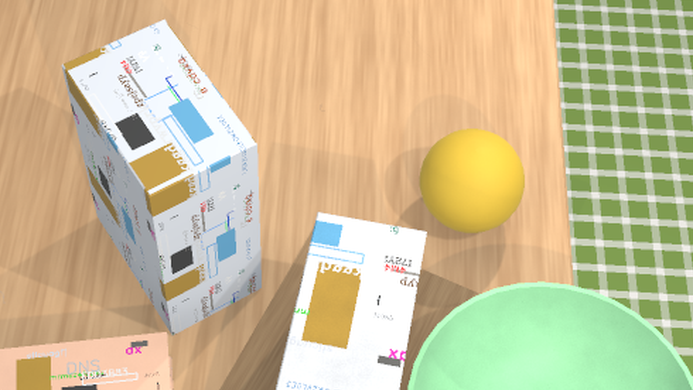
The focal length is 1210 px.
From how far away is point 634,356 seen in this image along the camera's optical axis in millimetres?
717

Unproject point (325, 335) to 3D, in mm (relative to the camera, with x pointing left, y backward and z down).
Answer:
(11, -638, 74)

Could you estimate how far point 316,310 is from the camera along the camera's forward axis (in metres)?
0.646

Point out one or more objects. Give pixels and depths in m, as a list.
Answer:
- box [338,382]: 0.624 m
- ball [471,181]: 0.745 m

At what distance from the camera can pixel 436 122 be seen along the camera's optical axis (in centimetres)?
84.4

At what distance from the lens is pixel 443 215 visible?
0.762m

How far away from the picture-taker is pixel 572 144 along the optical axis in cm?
168.7

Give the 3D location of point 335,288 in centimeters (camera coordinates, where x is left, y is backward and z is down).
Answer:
(0.6, -65.4, 5.1)

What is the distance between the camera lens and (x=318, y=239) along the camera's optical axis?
2.200 ft

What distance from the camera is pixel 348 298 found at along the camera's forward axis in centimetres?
65.1

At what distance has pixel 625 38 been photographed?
179.8cm
